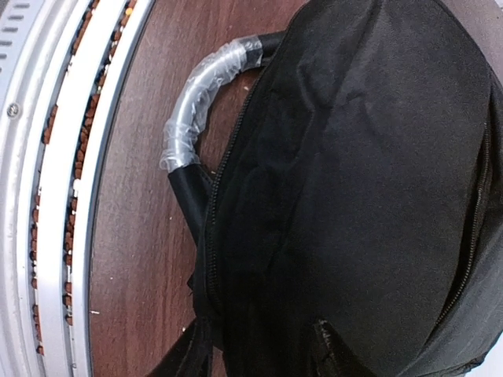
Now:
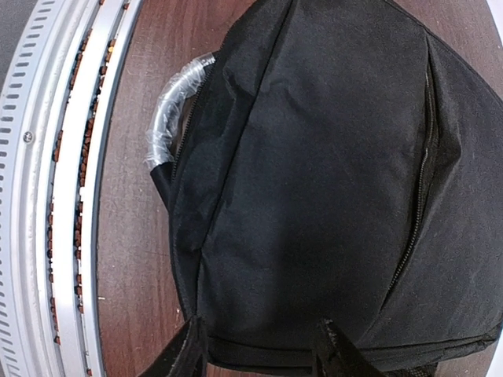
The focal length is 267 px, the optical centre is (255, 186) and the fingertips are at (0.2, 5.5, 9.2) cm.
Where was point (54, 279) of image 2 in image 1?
[38, 285]
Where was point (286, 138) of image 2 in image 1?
[360, 166]
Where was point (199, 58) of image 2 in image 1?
[241, 40]
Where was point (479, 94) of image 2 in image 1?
out of view
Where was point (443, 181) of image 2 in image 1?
[494, 229]
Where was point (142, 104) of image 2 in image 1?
[162, 84]
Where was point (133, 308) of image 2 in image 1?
[132, 324]
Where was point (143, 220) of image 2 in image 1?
[151, 228]
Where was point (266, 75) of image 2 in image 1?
[345, 84]
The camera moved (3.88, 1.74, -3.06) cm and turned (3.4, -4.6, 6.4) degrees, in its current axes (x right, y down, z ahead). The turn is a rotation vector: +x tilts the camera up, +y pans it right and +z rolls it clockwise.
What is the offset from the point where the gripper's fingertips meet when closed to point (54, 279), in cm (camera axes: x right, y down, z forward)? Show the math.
In image 1: (38, 285)
Lens distortion: too large to triangulate
Estimated depth ≈ 18.0 cm
Right of the camera ≈ -17.8 cm
Down from the camera ≈ 8.2 cm
Offset = (right, down, depth) - fingertips = (-17.8, 8.2, 18.0) - (0.2, 5.5, 9.2) = (-18.0, 2.7, 8.8) cm
If I closed now, would that point be between the fingertips? no
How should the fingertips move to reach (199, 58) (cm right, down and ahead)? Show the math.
In image 1: (241, 40)
Lens distortion: significant, but it mostly cancels in the depth
Without the rotation = (241, 40) rotated by (-3.4, 4.6, -6.4) degrees = (248, 62)
Shift in x = 248 - 199 = 49 px
Pixels from centre = 248 - 255 = -7 px
Depth = (focal length * move right - pixels from centre * move ahead) / shift = (267 * 3.88 - (-7) * (-3.06)) / 49 = (1035.96 - 21.42) / 49 = 1014.54 / 49 = 20.7 cm
Right of the camera ≈ -4.8 cm
Down from the camera ≈ -10.9 cm
Offset = (right, down, depth) - fingertips = (-4.8, -10.9, 20.7) - (0.2, 5.5, 9.2) = (-5.0, -16.4, 11.5) cm
If I closed now, would that point be between the fingertips? no
